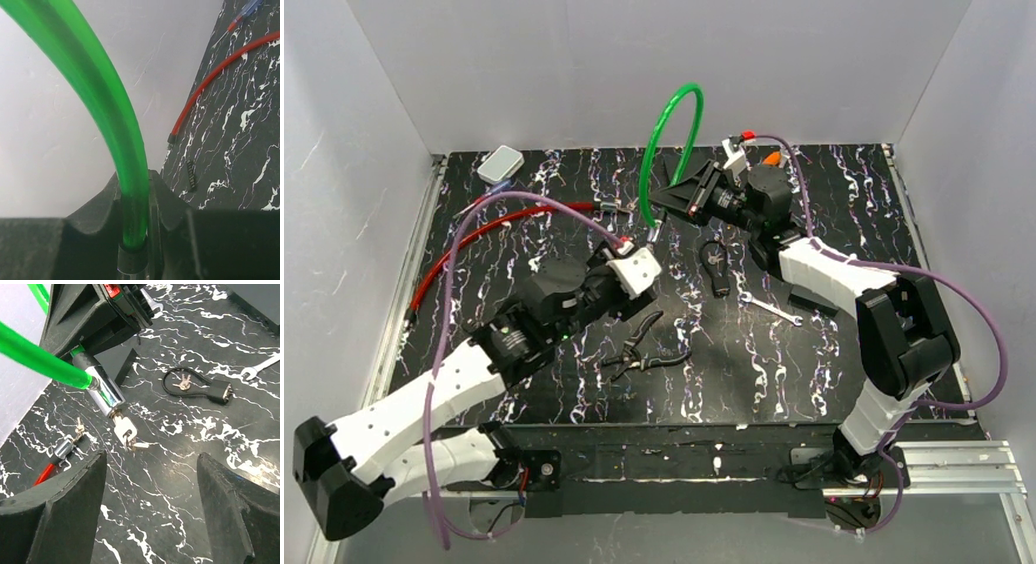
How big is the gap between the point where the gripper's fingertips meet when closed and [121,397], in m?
0.059

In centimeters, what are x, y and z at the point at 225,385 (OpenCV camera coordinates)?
(14.2, -6.4, 40.8)

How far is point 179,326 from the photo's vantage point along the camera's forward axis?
535mm

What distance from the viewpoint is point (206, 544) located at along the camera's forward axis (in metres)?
0.345

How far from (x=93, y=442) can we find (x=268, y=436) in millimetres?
321

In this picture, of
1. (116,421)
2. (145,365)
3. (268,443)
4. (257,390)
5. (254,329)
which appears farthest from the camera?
(145,365)

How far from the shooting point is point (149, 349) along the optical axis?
549mm

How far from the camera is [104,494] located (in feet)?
1.485

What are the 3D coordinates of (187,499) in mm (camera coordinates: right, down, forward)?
(73, 116, 383)

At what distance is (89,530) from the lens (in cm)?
11.3

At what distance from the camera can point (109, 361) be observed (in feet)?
1.817

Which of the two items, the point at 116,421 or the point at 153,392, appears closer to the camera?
the point at 116,421

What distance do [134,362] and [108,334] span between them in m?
0.347

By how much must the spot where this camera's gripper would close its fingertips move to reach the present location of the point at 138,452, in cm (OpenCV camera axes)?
(-0.8, 3.2, 30.7)

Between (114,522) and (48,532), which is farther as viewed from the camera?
(114,522)

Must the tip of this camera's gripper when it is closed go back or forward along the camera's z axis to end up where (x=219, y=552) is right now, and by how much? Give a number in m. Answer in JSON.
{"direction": "back", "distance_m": 0.052}

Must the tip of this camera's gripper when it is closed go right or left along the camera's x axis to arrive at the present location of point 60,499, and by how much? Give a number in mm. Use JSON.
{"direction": "left", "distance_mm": 31}

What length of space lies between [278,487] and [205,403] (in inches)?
6.96

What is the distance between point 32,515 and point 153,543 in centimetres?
35.9

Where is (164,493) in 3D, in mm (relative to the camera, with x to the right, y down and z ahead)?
(40, 112, 403)

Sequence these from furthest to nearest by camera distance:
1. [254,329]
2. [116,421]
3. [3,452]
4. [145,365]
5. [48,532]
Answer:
[3,452]
[145,365]
[254,329]
[116,421]
[48,532]

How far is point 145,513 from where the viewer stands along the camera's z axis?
0.404m

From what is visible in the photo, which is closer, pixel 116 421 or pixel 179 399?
pixel 116 421

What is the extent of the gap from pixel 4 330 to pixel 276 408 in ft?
1.228

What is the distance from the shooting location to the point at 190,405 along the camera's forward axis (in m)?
0.446

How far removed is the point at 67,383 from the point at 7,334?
47 millimetres

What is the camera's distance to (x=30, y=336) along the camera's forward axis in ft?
1.944
